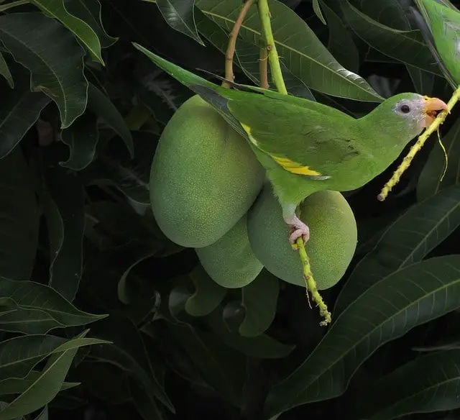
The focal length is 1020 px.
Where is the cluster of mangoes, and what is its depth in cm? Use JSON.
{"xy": [239, 206], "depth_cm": 72.0}
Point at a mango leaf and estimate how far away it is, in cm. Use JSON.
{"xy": [64, 229], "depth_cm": 92.2}
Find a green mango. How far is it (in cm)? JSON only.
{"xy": [201, 175], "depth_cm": 70.7}
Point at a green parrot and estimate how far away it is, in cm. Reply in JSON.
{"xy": [313, 137], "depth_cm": 67.5}
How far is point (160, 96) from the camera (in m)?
0.925
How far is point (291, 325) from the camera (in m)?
1.172
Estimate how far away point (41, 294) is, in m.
0.794
